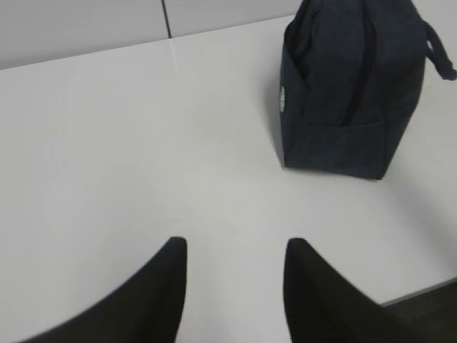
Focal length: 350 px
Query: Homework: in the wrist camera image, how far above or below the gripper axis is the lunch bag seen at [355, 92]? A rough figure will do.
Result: 6 mm up
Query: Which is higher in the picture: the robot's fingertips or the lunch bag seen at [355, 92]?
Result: the lunch bag seen at [355, 92]
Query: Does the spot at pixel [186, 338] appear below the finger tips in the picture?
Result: yes
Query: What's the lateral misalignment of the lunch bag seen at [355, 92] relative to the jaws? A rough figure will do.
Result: 129 mm to the right
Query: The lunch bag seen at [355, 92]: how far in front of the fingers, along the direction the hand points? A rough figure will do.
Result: 271 mm
